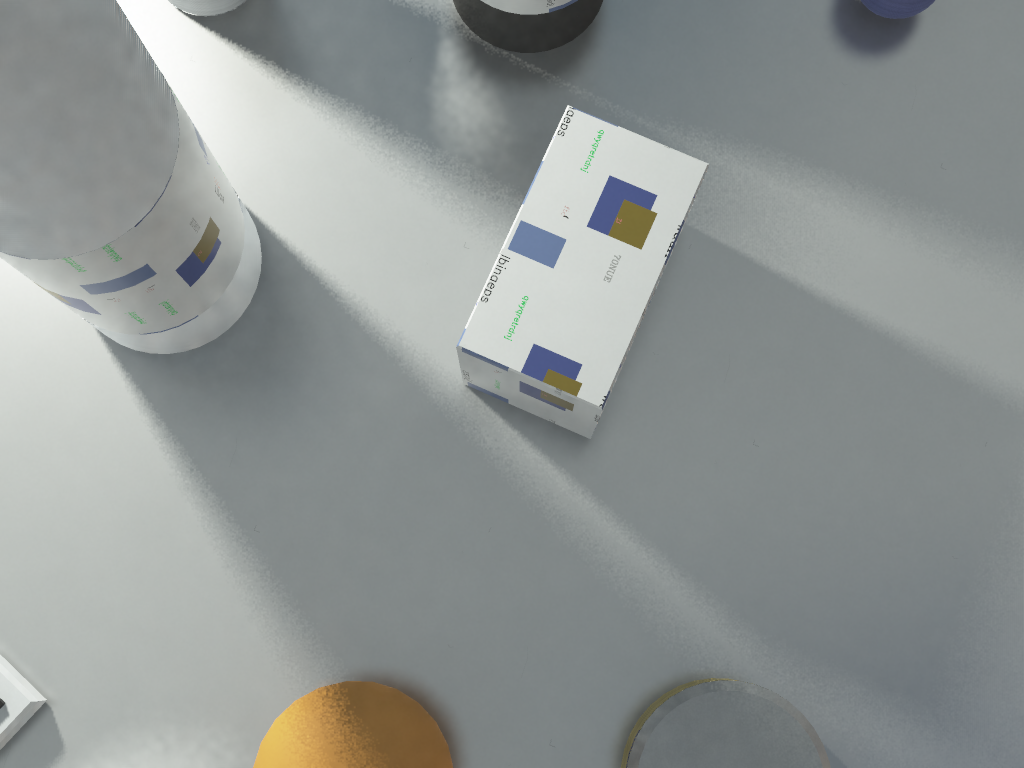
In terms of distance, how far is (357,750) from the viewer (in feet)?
1.650

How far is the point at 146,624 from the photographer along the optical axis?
0.583 metres

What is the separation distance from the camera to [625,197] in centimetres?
53.7

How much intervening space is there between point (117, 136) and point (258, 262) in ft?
0.664

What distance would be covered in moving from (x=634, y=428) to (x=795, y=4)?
222 millimetres

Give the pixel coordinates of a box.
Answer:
[578,271]

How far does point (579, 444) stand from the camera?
59.8 cm

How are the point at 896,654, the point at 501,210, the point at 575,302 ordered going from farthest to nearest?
the point at 501,210 > the point at 896,654 > the point at 575,302

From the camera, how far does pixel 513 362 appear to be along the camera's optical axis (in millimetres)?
524

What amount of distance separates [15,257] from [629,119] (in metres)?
0.296

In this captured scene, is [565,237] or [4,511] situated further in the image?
[4,511]

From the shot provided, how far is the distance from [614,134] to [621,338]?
0.281ft

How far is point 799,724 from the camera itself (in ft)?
1.776

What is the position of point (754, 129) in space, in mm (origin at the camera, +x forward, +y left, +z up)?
(627, -115, 121)

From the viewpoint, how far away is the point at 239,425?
600mm

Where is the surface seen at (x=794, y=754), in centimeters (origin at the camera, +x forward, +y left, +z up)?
(53.9, -11.5, -15.1)

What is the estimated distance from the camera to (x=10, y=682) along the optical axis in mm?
565

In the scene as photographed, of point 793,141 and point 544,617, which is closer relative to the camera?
point 544,617
